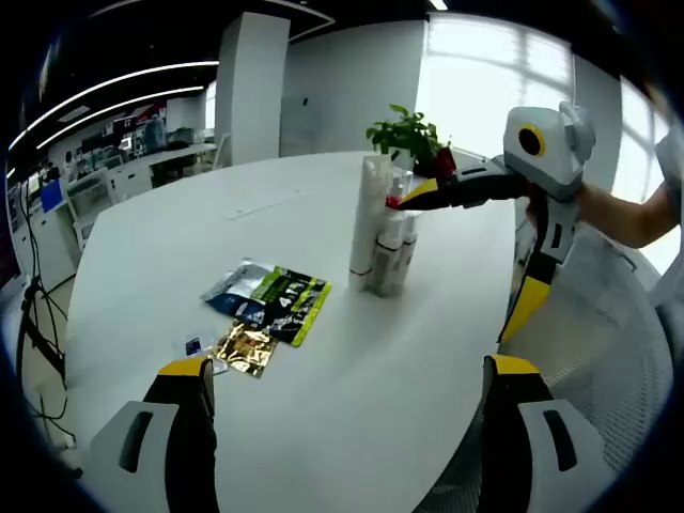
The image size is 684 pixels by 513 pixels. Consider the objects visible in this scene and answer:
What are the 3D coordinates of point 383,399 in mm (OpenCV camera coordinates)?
(37, 145, 194)

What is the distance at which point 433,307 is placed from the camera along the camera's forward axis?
31.2 cm

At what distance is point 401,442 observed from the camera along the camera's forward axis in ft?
0.502

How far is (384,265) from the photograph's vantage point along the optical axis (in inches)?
11.52

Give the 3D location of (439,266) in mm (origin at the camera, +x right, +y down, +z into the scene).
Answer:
(175, 19, 401)

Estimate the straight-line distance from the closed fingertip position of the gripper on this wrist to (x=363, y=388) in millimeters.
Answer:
118

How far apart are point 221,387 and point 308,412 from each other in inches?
3.68

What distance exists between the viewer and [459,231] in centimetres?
55.0

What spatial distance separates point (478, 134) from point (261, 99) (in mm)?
2645

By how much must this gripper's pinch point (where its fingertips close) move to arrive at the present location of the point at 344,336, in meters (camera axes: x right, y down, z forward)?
(0.000, 0.045, 0.135)

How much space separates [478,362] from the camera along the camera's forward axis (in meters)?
0.230

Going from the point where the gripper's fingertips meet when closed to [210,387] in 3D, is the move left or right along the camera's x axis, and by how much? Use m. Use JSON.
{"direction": "left", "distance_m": 0.063}

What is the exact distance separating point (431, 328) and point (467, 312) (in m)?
0.078

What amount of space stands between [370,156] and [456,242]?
373 millimetres

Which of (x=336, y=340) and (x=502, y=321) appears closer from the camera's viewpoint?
(x=336, y=340)

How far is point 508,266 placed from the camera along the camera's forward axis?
0.428 metres

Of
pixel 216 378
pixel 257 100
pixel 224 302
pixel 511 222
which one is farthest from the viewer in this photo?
pixel 257 100

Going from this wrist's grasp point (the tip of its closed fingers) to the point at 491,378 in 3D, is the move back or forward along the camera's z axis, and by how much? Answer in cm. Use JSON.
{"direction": "back", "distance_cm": 4.8}

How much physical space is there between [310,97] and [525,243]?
3456 millimetres

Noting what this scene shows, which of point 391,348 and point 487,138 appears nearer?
point 391,348

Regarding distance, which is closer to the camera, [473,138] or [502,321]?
[502,321]

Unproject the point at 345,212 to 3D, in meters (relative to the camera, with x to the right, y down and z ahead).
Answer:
(-0.002, -0.111, 0.563)

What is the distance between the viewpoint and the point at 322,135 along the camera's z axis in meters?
2.993

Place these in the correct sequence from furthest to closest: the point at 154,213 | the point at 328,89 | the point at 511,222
the point at 328,89
the point at 511,222
the point at 154,213

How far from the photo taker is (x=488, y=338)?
0.262m

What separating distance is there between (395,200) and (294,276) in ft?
0.603

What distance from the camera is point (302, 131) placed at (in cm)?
313.4
